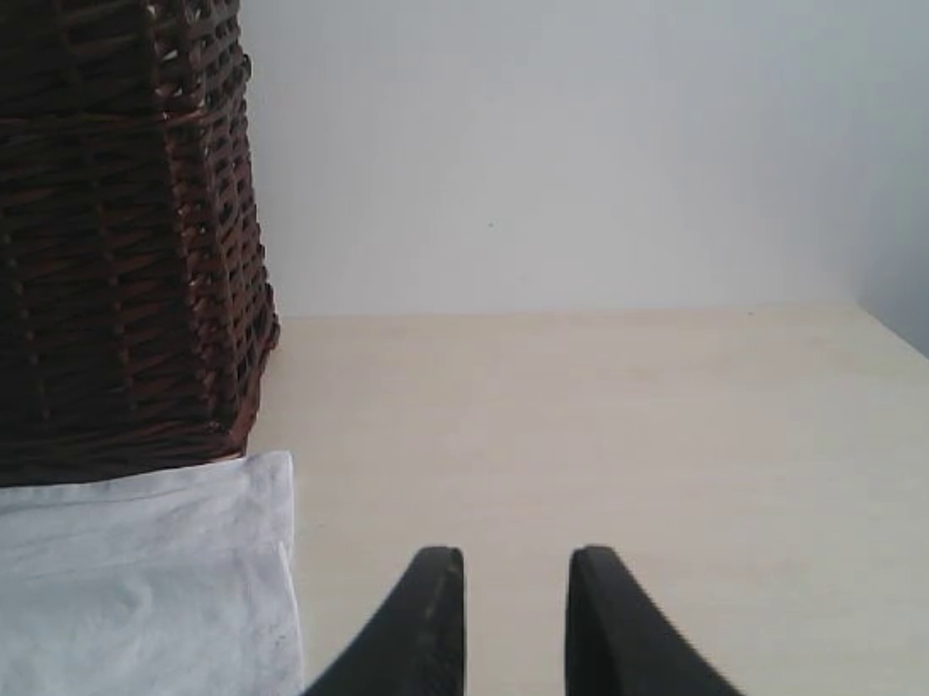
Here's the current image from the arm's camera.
Measured from the fingertips, the basket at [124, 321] is 15.7 inches away.
